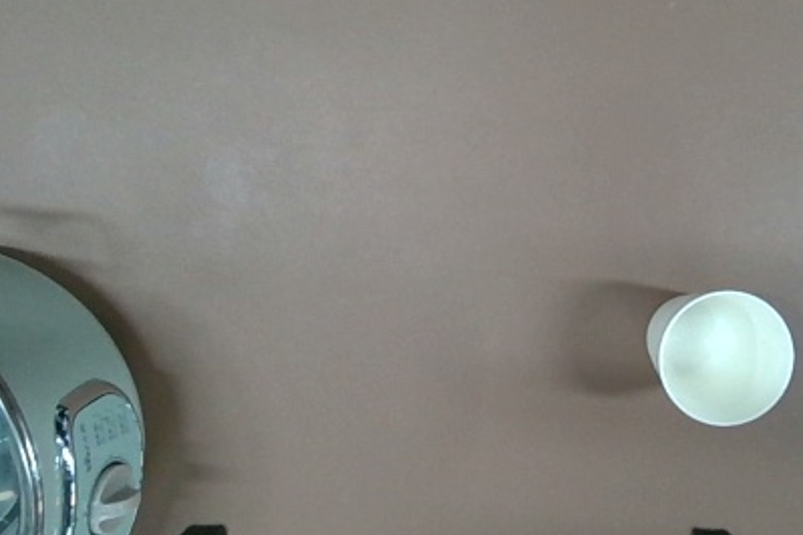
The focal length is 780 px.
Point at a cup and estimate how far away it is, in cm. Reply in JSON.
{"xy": [723, 352], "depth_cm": 46.5}
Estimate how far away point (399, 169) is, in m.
0.51
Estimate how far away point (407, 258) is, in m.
0.51
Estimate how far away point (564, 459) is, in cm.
52.5
